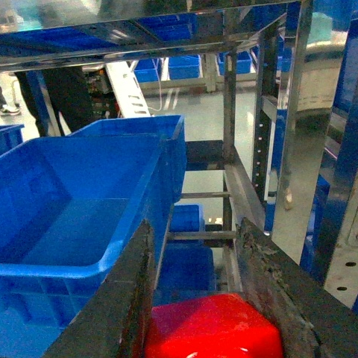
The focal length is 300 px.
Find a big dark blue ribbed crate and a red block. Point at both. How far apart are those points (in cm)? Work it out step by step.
Big dark blue ribbed crate: pixel (30, 216), depth ≈ 68.5 cm
Red block: pixel (213, 329), depth ≈ 7.2 cm
Difference across the image ≈ 31.6 cm
Depth difference = 68.5 - 7.2 = 61.3 cm
Distance = √(difference across the image² + depth difference²) = √(31.6² + 61.3²) = 69.0 cm
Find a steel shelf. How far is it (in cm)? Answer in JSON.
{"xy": [292, 149], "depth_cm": 28.0}
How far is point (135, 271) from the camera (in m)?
0.075
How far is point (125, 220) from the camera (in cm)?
35.3
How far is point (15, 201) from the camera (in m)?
0.632
